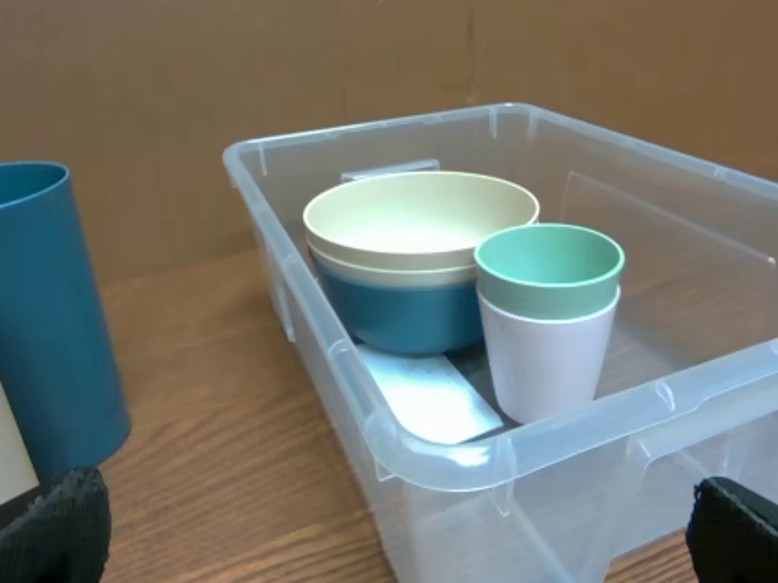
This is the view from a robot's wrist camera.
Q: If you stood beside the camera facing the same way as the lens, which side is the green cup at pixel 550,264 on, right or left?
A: right
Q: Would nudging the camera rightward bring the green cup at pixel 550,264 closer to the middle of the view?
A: yes
